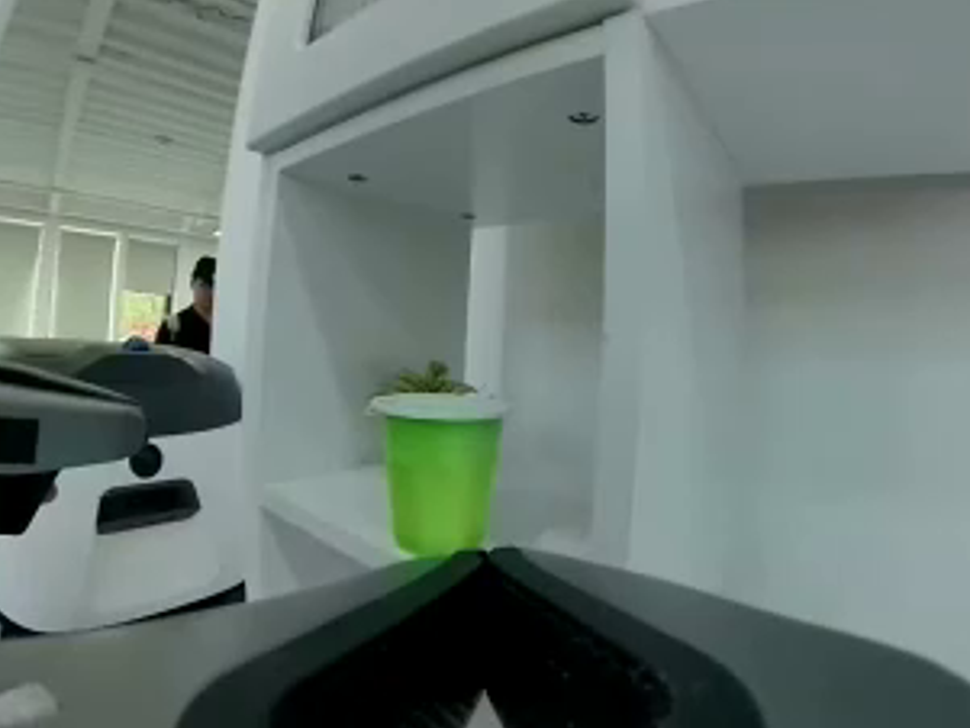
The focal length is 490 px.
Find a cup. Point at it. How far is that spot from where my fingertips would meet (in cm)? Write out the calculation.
Where the fingertips would meet: at (467, 546), depth ≈ 10.7 cm
Cup: at (436, 475), depth ≈ 23.1 cm
Ahead = object depth - fingertip depth = 23.1 - 10.7 = 12.4 cm
Right of the fingertips ≈ -2.3 cm
Down from the fingertips ≈ 2.4 cm
Distance = √(ahead² + right² + down²) = √(12.4² + (-2.3)² + 2.4²) = 12.8 cm
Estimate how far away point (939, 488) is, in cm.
28.3
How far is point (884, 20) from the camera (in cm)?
14.4
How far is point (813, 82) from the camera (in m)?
0.20
